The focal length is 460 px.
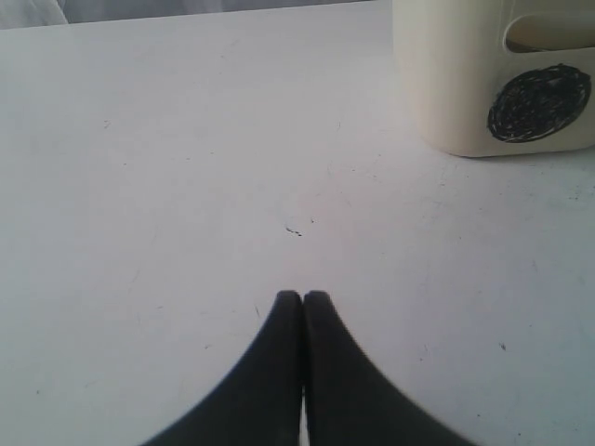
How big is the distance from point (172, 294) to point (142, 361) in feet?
0.16

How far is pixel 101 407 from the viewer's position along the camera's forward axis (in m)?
0.25

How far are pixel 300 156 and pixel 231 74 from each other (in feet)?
0.60

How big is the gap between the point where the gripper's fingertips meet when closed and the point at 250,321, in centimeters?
17.0

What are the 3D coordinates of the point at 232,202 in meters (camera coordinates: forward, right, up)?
(0.366, -0.051, 0.000)

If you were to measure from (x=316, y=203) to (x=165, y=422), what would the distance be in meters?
0.18

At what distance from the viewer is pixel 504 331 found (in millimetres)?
263

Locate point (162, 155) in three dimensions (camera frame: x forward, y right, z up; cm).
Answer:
(42.3, -12.4, 4.3)

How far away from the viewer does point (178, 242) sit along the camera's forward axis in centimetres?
33.8

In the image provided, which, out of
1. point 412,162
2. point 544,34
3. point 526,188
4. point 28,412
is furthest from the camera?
point 412,162

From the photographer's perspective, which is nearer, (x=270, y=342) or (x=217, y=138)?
(x=270, y=342)

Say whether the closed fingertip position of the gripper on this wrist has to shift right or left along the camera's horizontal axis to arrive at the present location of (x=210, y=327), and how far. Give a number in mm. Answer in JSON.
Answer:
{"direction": "left", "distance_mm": 55}

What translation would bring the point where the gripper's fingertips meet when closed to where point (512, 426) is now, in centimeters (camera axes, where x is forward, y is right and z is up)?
(10.4, 10.3, -7.7)

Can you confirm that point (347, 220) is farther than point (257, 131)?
No

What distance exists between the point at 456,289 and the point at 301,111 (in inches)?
9.50

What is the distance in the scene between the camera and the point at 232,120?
45.6 centimetres

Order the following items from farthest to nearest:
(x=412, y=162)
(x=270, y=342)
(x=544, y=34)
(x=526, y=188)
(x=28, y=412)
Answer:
(x=412, y=162) → (x=526, y=188) → (x=544, y=34) → (x=28, y=412) → (x=270, y=342)

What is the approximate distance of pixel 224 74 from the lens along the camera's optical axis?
0.53m

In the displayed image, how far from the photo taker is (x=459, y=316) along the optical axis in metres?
0.27

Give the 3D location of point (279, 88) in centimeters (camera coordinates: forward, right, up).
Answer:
(49.3, -1.9, 12.2)

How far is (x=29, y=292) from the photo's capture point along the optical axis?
1.034ft

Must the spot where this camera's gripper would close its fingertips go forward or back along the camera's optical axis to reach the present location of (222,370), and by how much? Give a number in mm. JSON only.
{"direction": "forward", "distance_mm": 139}

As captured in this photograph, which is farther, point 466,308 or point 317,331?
point 466,308

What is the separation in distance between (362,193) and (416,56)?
0.390 ft

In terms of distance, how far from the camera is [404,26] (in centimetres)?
41.4

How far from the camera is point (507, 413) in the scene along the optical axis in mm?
229

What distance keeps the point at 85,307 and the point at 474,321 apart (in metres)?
0.24
